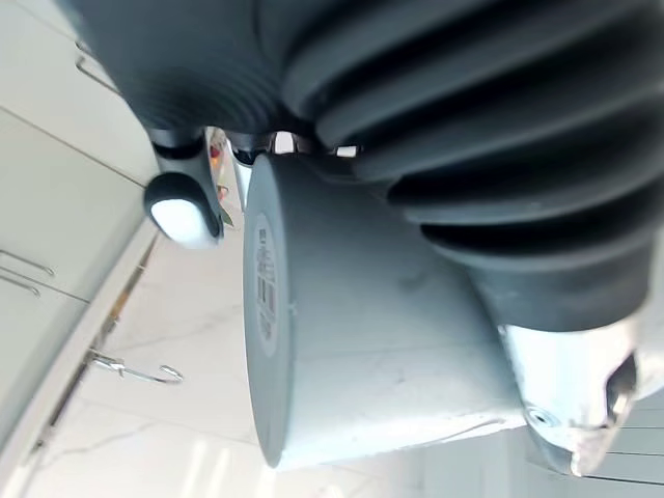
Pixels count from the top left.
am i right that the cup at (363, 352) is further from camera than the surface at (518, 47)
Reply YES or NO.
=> YES
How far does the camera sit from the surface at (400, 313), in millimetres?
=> Roughly 74 millimetres.
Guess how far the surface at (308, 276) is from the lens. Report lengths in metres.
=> Roughly 0.071 metres from the viewpoint.
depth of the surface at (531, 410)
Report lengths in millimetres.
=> Close to 82 millimetres.
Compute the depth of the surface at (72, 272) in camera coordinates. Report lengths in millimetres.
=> Depth: 821 millimetres.
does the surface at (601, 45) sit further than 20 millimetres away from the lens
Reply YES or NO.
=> YES
